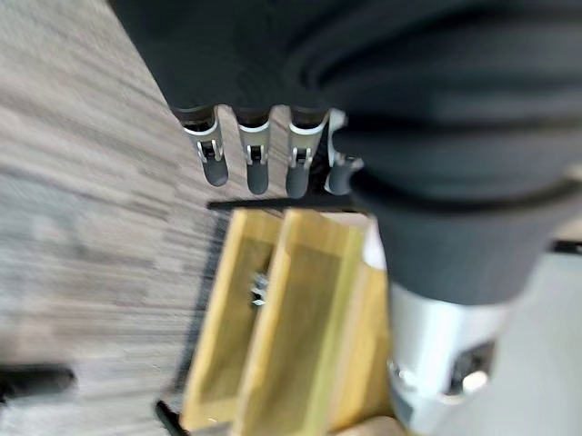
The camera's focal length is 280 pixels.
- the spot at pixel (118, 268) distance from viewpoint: 59.2 centimeters.
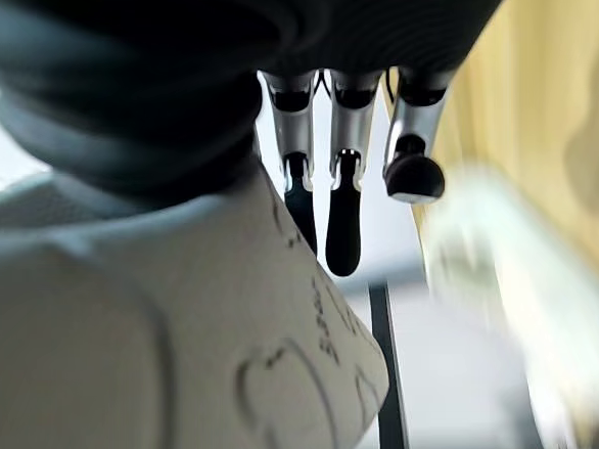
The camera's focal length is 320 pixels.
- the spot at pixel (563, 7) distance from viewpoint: 16.4 centimeters.
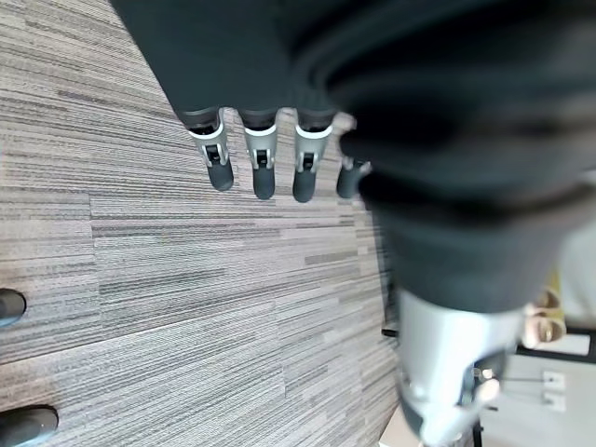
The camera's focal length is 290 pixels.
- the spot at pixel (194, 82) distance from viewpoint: 7.4 centimeters.
